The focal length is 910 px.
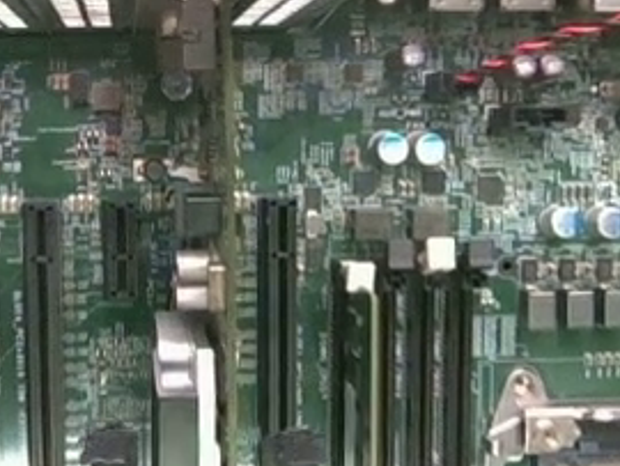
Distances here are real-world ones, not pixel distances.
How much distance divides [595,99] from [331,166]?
0.239 feet

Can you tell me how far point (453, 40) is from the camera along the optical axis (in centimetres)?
24.5

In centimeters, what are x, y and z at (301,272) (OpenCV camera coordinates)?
(-0.3, 1.0, 24.4)

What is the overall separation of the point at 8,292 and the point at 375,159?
103mm

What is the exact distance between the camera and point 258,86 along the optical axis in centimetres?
23.7

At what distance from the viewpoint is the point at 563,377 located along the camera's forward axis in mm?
262

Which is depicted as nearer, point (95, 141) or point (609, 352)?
point (95, 141)

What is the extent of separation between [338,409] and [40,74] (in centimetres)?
11.9

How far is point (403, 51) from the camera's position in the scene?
0.23 metres

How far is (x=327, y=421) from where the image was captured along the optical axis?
0.25m

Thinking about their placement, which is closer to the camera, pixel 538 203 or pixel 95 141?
pixel 95 141

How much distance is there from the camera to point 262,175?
24.0 centimetres

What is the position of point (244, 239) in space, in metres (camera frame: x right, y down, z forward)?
(-0.017, 0.002, 0.239)

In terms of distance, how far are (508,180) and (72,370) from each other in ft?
0.41

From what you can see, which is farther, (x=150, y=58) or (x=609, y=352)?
(x=609, y=352)

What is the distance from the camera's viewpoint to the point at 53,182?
0.751 ft

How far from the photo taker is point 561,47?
247mm

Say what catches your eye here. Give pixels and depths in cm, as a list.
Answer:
- motherboard [382,198]: 24.6 cm
